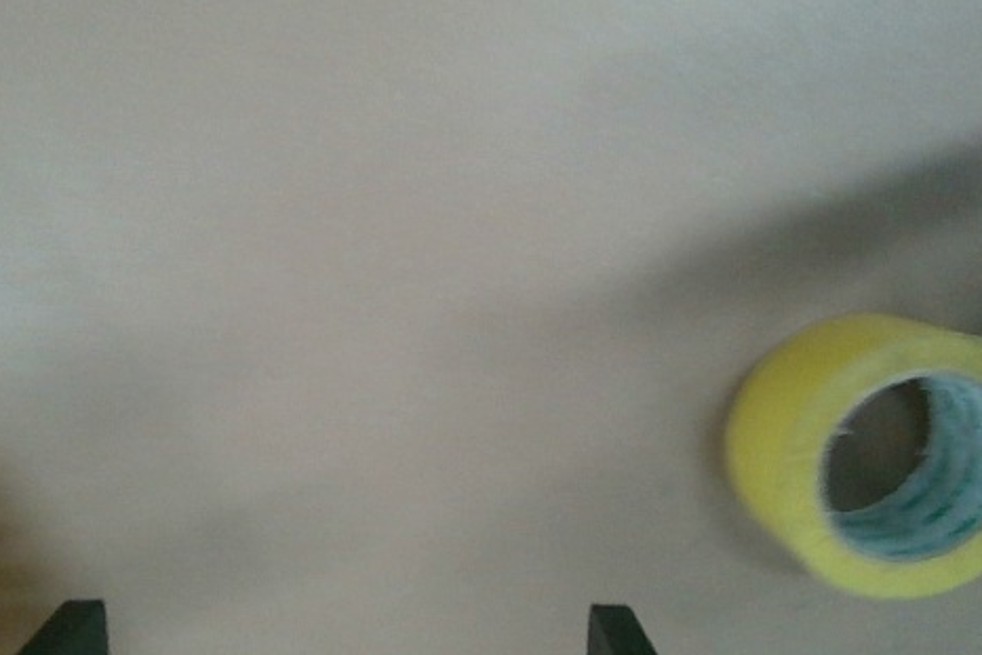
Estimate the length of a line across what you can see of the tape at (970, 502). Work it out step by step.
Physical span ~ 10.8 cm
Edge pixels: (855, 593), (922, 323)
Apparent span = sqrt((922 - 855)**2 + (593 - 323)**2) = 278 px
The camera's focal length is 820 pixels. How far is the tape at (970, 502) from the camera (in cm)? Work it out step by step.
Depth = focal length * physical span / apparent span = 820 * 10.8 / 278 = 31.9 cm
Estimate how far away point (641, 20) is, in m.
0.327
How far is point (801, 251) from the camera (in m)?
0.345
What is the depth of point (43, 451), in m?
0.357
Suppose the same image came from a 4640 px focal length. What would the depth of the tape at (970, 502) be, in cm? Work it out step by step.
Depth = focal length * physical span / apparent span = 4640 * 10.8 / 278 = 180.3 cm
